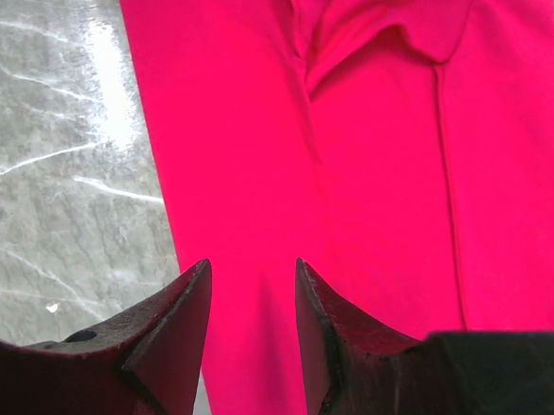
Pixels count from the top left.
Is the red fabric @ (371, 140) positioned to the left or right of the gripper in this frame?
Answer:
Right.
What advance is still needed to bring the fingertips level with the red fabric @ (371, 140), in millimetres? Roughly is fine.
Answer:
~108 millimetres.
